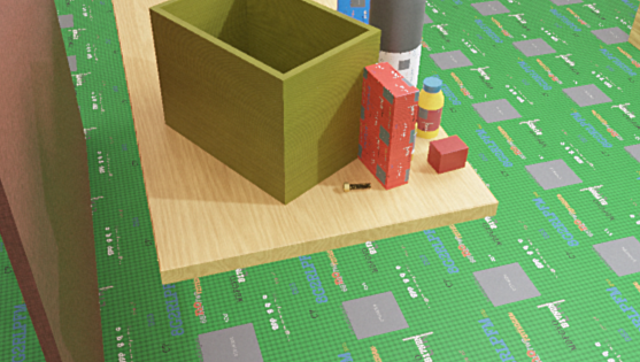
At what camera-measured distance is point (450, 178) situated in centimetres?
112.4

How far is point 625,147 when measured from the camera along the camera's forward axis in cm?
226.7

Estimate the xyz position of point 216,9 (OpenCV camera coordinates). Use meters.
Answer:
(-0.173, -0.286, 1.173)

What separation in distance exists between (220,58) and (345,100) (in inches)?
7.69

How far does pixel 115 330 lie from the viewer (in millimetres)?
1674

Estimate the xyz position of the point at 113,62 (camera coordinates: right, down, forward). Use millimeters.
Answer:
(-771, -441, 2617)

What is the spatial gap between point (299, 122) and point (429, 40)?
6.262 ft

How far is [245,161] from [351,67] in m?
0.219

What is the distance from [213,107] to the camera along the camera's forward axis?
3.558 feet

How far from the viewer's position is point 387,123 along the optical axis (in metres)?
1.031

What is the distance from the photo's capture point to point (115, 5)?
157.5cm

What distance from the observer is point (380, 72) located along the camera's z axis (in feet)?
3.403

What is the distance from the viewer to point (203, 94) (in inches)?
42.78

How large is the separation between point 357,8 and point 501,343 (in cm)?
86.7

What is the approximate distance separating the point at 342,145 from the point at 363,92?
91 millimetres

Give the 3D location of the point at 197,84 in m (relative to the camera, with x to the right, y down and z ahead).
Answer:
(-0.190, -0.149, 1.087)

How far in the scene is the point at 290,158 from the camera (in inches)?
40.15
